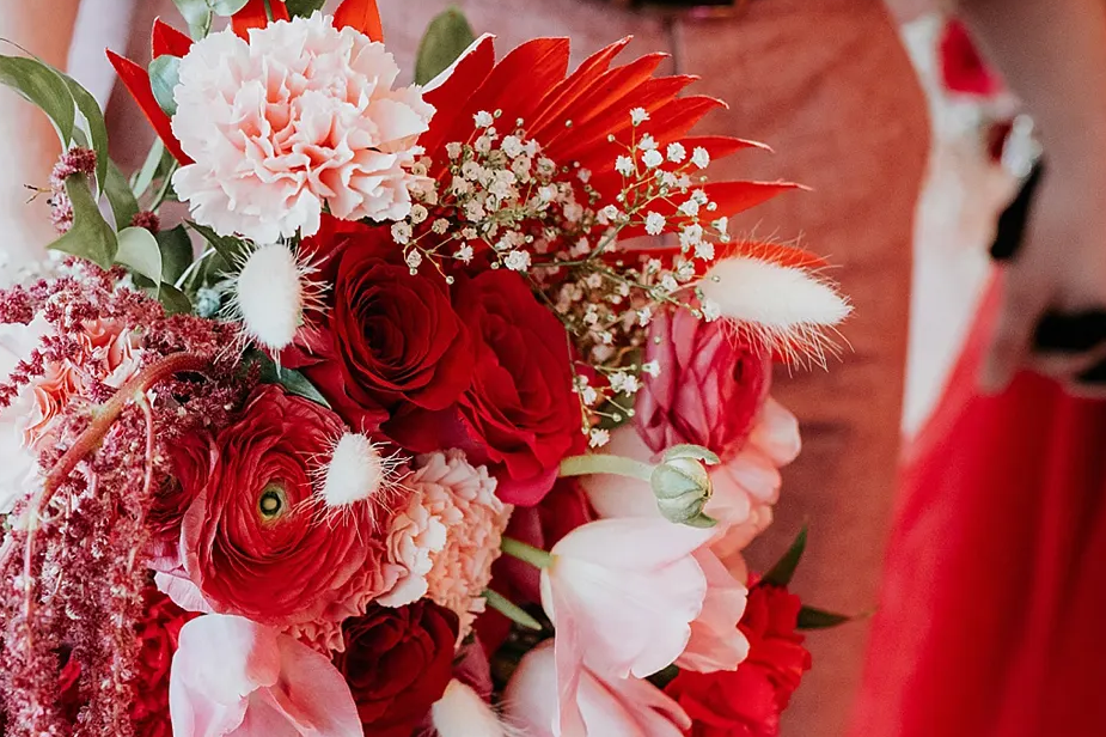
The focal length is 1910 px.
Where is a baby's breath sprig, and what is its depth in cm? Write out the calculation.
Pixel: (579, 242)
Edges: (426, 162), (706, 315)
Size in the image = √((706 - 426)² + (315 - 162)²) = 319 px
Physical size ≈ 10.5 cm
Depth = focal length · physical size / size in the image = 1910 · 10.5 / 319 = 62.9 cm
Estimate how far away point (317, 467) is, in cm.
58.9
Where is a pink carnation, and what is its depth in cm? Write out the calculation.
Pixel: (294, 129)
Edges: (173, 131), (428, 126)
Size in the image = √((428 - 173)² + (131 - 126)²) = 255 px
Physical size ≈ 7.7 cm
Depth = focal length · physical size / size in the image = 1910 · 7.7 / 255 = 57.7 cm
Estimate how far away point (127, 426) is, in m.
0.569
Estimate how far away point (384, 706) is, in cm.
61.9
